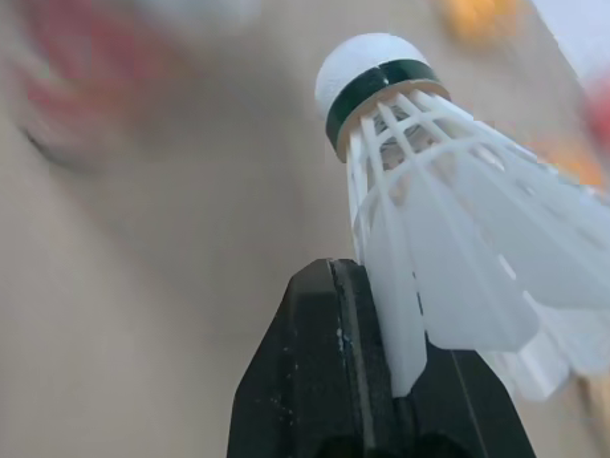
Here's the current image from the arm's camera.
From the camera's point of view, is point [562, 59] or point [382, 59] farther away? Tell me briefly.
Answer:
Looks like point [562, 59].
What's the depth to point [73, 244]? Tell me briefly.
Answer:
Maybe 224 millimeters.
Of point [415, 126] and point [97, 279], is the latter farther from the camera?
Answer:
Yes.
What's the camera depth reading for point [448, 117]? Tell me briefly.
Answer:
Approximately 88 millimeters.
